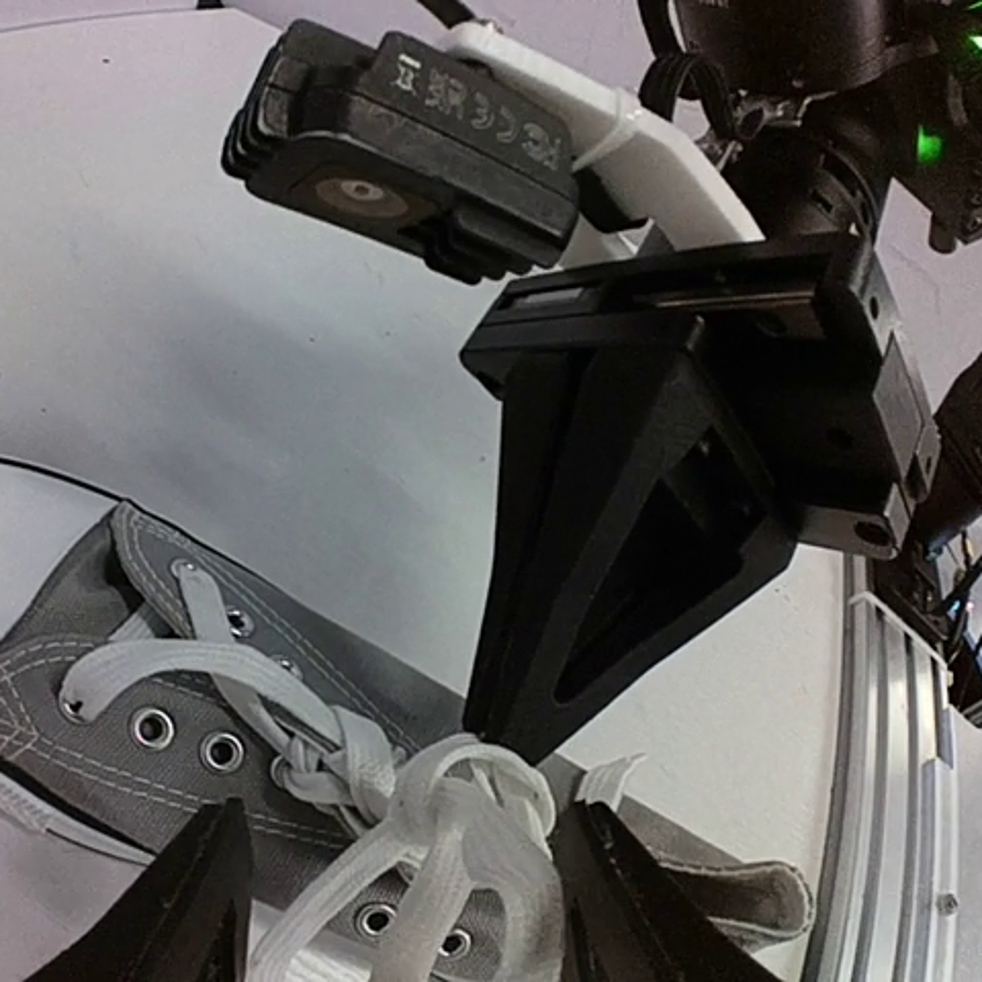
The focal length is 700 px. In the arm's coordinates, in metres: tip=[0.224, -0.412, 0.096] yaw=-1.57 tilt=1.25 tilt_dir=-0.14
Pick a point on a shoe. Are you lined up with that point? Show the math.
Shoe: pixel (95, 670)
Where the gripper would land if lowered straight down: (356, 863)
Error right in the image: about -0.053 m
Error up in the image: about 0.030 m
Image right, in the arm's axes = (cos(yaw), sin(yaw)) = (cos(-1.57), sin(-1.57)) = (0.001, -1.000)
Image up, in the arm's axes = (-sin(yaw), cos(yaw)) = (1.000, 0.001)
Move = error right * image right + error up * image up = -0.053 * (0.001, -1.000) + 0.030 * (1.000, 0.001) = (0.030, 0.053) m
Target = tip + move = (0.224, -0.412) + (0.030, 0.053) = (0.254, -0.359) m
Distance to move = sqrt(0.030^2 + 0.053^2) = 0.061 m
Lined up (within 0.02 m)? 0.061 >= 0.02, so no
